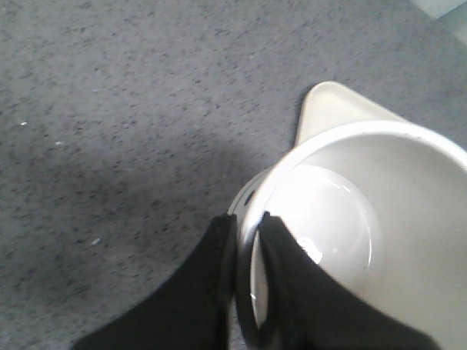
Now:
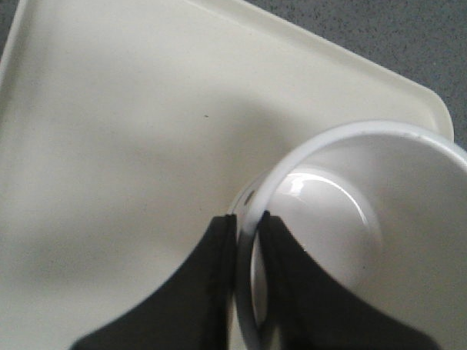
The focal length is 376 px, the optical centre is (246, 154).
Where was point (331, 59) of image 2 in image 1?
hidden
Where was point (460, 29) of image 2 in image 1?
out of view
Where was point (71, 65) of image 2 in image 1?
hidden
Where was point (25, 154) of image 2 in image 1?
hidden
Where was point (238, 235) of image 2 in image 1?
on the gripper
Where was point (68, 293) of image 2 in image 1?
hidden
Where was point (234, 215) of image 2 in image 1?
on the gripper
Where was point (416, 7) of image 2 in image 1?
out of view
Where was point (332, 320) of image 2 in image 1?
on the gripper
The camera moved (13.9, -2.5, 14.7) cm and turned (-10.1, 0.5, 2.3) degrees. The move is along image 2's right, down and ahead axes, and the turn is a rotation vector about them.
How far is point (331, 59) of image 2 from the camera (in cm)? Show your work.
Match in image 1: hidden, so can't triangulate
Depth by eye ≈ 25.9 cm
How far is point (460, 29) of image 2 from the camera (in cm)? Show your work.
Match in image 1: out of view, so can't triangulate
Depth by eye ≈ 35.1 cm
